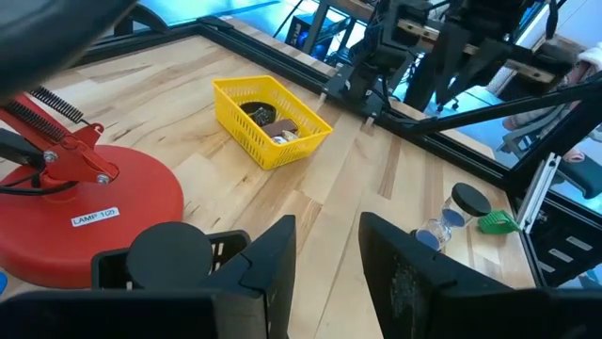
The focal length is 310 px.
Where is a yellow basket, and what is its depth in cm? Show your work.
Location: (237, 90)
Edge pixels: (220, 79), (306, 156)
Size in the image = √((306 - 220)² + (156 - 79)²) = 115 px
True size ≈ 16.5 cm
Distance = focal length · true size / size in the image = 310 · 16.5 / 115 = 44.5 cm
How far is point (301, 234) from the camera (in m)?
0.35
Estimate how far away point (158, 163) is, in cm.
32.1
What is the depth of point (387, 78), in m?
0.59
